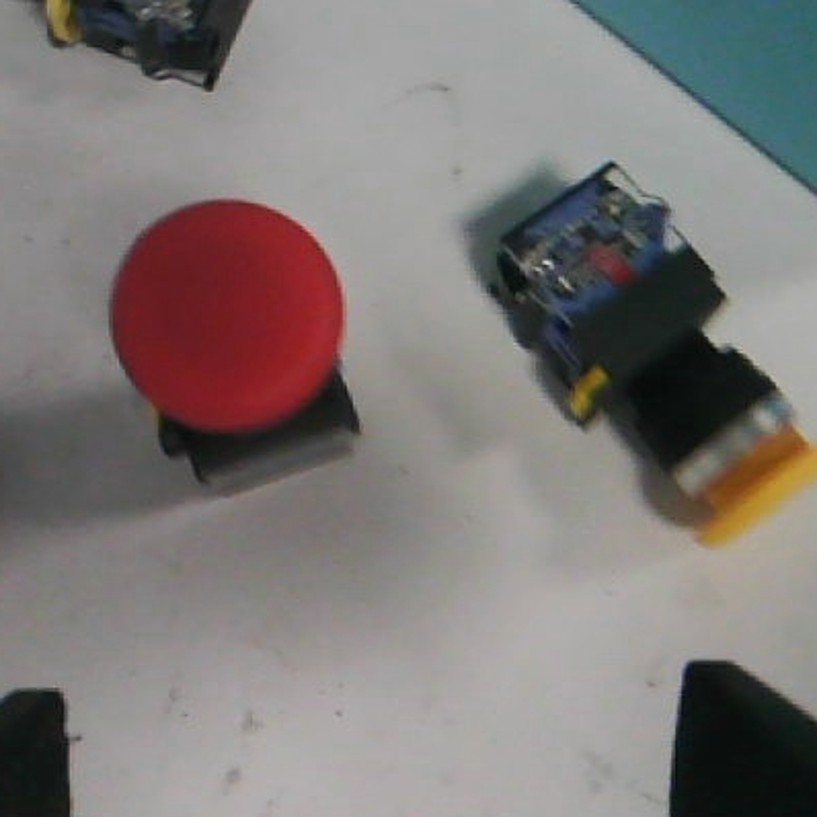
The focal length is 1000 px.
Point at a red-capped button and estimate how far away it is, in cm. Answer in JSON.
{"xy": [226, 306], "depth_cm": 16.6}
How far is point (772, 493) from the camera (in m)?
0.203
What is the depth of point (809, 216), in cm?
25.1
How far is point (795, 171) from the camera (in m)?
0.249
